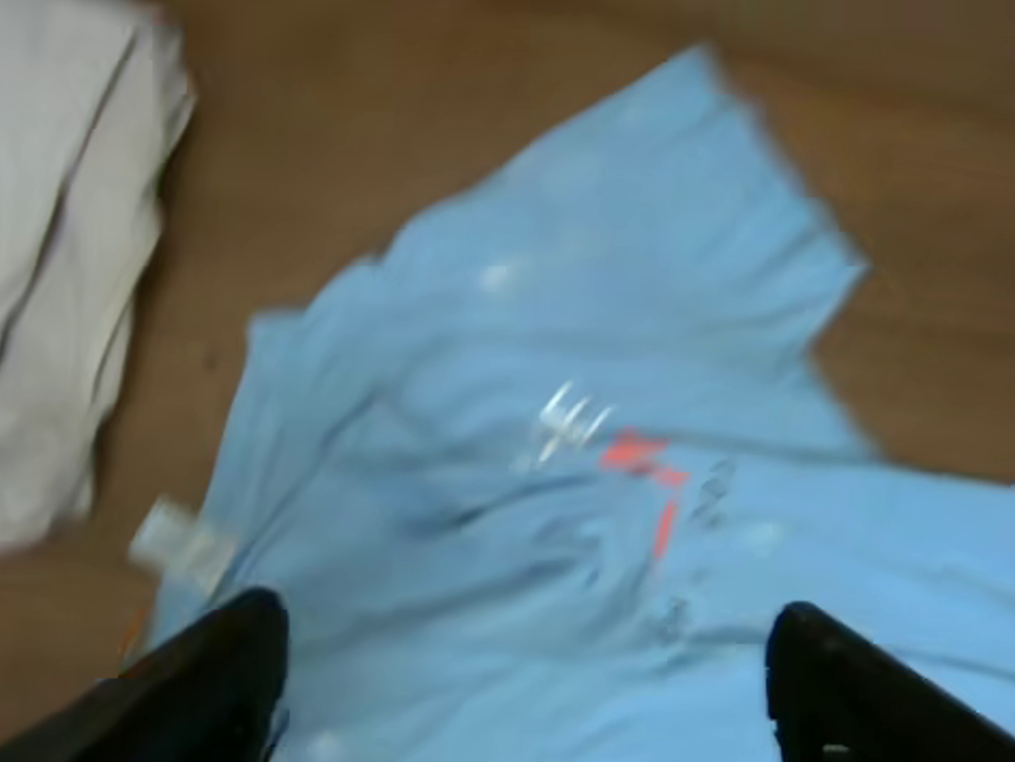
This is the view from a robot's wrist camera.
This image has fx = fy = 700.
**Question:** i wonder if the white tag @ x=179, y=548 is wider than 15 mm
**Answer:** yep

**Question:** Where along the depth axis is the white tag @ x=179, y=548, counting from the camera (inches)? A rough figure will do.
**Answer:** approx. 14 in

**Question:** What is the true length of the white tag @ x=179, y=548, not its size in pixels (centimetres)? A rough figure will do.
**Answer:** approx. 5 cm

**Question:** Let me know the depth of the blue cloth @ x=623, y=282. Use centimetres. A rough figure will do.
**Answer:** approx. 41 cm

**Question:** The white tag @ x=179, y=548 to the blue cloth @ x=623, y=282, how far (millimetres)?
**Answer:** approx. 278 mm

